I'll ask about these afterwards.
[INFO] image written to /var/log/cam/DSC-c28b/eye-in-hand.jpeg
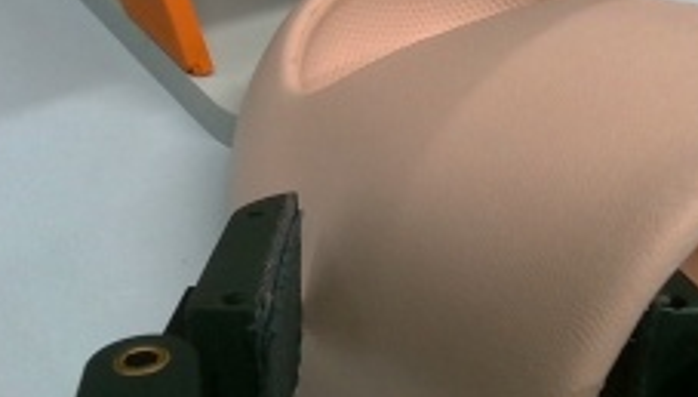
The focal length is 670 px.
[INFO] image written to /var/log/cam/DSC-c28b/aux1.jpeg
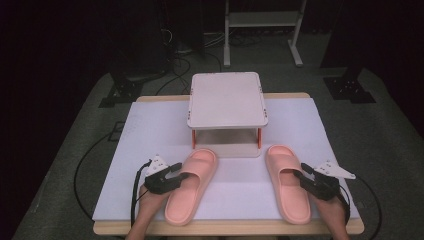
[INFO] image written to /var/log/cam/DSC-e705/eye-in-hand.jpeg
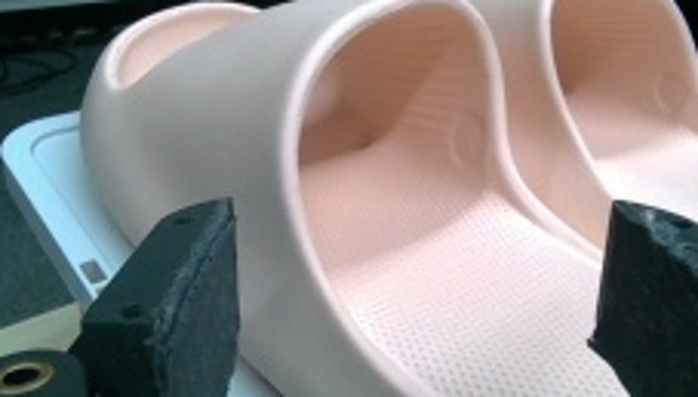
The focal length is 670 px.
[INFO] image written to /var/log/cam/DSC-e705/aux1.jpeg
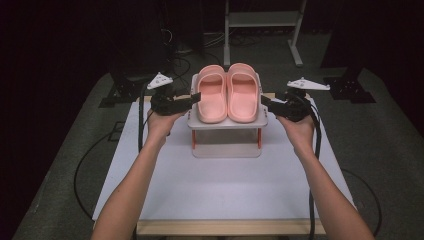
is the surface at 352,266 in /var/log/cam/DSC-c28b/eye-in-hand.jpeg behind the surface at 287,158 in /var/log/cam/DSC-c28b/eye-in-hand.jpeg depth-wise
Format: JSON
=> {"value": false}
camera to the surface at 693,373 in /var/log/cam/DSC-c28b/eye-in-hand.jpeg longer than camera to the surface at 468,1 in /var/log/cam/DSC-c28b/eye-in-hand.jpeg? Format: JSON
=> {"value": false}
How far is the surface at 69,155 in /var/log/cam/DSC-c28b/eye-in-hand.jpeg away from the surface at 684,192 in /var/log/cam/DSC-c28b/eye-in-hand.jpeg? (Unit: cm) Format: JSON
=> {"value_cm": 15.0}
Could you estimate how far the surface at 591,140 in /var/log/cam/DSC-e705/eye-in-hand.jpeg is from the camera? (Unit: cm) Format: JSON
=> {"value_cm": 25.3}
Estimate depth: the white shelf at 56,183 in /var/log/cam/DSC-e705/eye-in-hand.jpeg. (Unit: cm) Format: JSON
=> {"value_cm": 22.0}
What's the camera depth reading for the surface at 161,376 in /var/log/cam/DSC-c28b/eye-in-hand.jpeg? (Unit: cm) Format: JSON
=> {"value_cm": 6.3}
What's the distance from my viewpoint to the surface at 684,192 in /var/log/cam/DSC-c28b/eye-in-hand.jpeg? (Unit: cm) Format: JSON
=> {"value_cm": 6.2}
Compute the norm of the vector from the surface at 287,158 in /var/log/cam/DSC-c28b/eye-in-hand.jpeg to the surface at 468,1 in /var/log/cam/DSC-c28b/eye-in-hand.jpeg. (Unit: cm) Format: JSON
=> {"value_cm": 7.8}
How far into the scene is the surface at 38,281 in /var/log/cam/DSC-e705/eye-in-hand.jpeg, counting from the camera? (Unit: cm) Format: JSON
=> {"value_cm": 134.0}
